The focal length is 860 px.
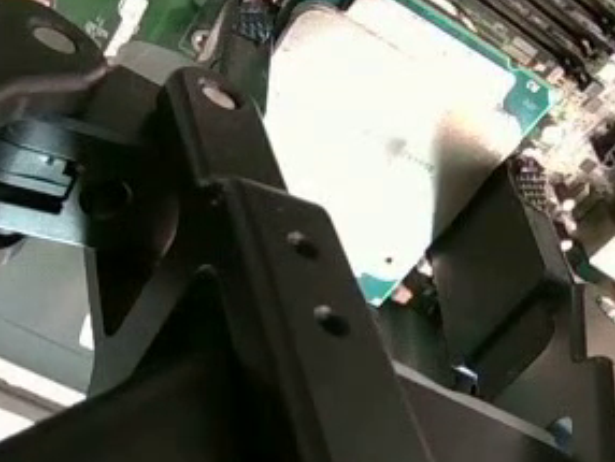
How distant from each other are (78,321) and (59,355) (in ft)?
0.076

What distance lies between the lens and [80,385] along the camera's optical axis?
256mm

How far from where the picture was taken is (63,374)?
255mm

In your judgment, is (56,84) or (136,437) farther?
(56,84)

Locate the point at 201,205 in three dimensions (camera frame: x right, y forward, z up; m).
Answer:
(-0.013, 0.104, 0.003)

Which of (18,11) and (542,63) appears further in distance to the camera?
(542,63)

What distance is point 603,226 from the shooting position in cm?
36.7

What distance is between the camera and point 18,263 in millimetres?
287

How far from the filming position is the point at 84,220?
12.3 centimetres

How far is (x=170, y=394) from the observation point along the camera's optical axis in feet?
0.267

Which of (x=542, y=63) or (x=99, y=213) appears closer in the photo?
(x=99, y=213)

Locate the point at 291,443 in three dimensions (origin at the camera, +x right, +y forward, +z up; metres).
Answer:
(-0.001, 0.073, -0.018)

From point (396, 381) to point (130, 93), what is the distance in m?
0.065

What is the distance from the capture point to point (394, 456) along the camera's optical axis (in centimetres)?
7.4

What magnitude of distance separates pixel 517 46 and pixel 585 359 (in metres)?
0.242

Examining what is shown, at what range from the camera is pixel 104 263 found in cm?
13.1

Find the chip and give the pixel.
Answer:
(398,123)

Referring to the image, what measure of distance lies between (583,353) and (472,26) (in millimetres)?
236
